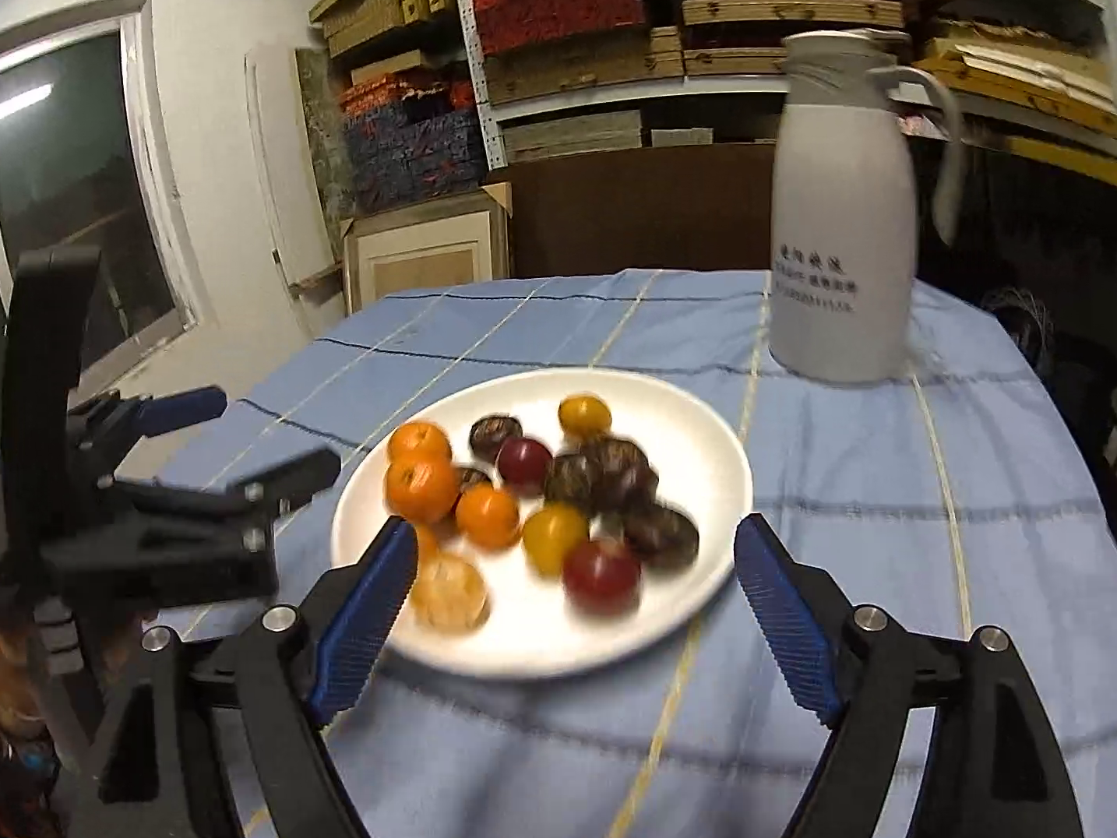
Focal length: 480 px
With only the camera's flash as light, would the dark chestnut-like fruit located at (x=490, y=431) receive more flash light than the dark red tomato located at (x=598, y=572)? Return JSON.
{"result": "no"}
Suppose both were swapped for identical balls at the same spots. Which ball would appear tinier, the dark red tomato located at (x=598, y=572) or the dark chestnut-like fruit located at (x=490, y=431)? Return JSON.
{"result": "the dark chestnut-like fruit"}
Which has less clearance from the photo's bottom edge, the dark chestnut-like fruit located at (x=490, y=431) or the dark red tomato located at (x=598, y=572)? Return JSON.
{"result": "the dark red tomato"}
